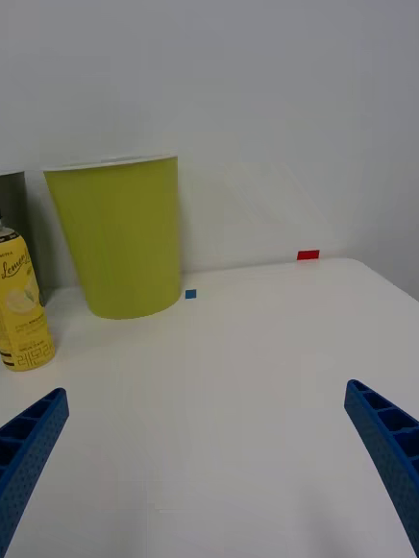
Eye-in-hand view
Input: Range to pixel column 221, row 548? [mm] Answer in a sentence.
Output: From the lens, pixel column 221, row 548 is about 245 millimetres away.
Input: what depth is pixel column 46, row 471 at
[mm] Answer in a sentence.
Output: The range from the camera to pixel column 46, row 471 is 315 millimetres.
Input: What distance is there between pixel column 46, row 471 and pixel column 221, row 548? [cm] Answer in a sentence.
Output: A string stretched from pixel column 46, row 471 to pixel column 221, row 548 would measure 16.4 centimetres.
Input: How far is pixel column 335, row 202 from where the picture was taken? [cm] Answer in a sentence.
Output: Seen from the camera, pixel column 335, row 202 lies at a depth of 71.8 centimetres.
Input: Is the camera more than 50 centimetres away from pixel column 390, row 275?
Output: yes
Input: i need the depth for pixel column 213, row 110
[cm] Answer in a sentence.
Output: Looking through the camera, pixel column 213, row 110 is about 63.2 centimetres away.
